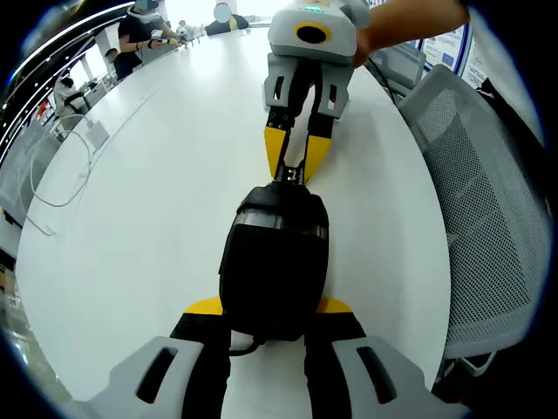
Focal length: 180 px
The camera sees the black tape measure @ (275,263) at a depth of 6 centimeters.
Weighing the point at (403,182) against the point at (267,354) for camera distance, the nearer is the point at (267,354).
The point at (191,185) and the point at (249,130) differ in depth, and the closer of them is the point at (191,185).
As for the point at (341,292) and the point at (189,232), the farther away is the point at (189,232).
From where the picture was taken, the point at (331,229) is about 16 centimeters away.
